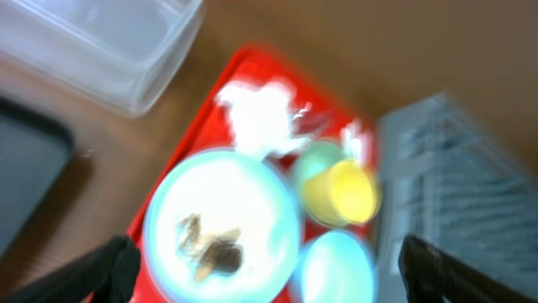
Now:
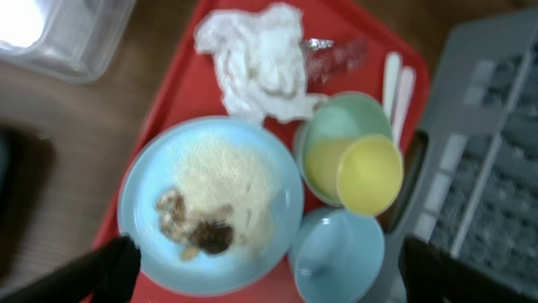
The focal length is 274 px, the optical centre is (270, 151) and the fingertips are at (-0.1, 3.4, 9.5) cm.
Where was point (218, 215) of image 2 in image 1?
[228, 235]
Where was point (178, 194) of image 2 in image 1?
[195, 214]
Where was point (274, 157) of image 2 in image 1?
[274, 188]
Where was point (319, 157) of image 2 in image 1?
[310, 187]
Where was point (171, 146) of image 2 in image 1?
[193, 170]
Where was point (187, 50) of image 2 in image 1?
[210, 103]
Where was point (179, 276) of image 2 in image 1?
[193, 296]
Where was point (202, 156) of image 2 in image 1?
[217, 181]
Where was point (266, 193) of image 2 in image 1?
[270, 220]
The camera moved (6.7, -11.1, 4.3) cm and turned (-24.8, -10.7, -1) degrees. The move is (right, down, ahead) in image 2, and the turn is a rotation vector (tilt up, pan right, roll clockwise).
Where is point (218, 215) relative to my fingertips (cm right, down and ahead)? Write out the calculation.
Same point in image 1: (228, 235)
Lens distortion: small
Corrected for the turn = (228, 235) rotated by (24.8, 10.7, 1) degrees = (280, 113)
Parallax in y = 113 - 215 = -102 px
Pixels from centre = 113 - 151 = -38 px
Depth = (focal length * move down - pixels from centre * move ahead) / parallax = (274 * (-11.1) - (-38) * 4.3) / (-102) = (-3041.4 - (-163.4)) / (-102) = -2878 / (-102) = 28.2 cm
Right of the camera = (x - centre x) * depth / focal length = (218 - 270) * 28.2 / 274 = -5.4 cm
Down from the camera = (y - centre y) * depth / focal length = (215 - 151) * 28.2 / 274 = 6.6 cm
From the fingertips = (right, down, depth) - fingertips = (-5.4, 6.6, 28.2) - (-0.1, 3.4, 9.5) = (-5.3, 3.2, 18.7) cm
Would closing now pinch that exact spot? no
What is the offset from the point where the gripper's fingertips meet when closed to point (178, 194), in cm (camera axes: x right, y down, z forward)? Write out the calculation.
Same point in image 1: (195, 214)
Lens distortion: small
Corrected for the turn = (195, 214) rotated by (24.8, 10.7, 1) degrees = (249, 92)
Parallax in y = 92 - 194 = -102 px
Pixels from centre = 92 - 151 = -59 px
Depth = (focal length * move down - pixels from centre * move ahead) / parallax = (274 * (-11.1) - (-59) * 4.3) / (-102) = (-3041.4 - (-253.7)) / (-102) = -2787.7 / (-102) = 27.3 cm
Right of the camera = (x - centre x) * depth / focal length = (178 - 270) * 27.3 / 274 = -9.2 cm
Down from the camera = (y - centre y) * depth / focal length = (194 - 151) * 27.3 / 274 = 4.3 cm
From the fingertips = (right, down, depth) - fingertips = (-9.2, 4.3, 27.3) - (-0.1, 3.4, 9.5) = (-9.1, 0.9, 17.8) cm
Would closing now pinch that exact spot? no
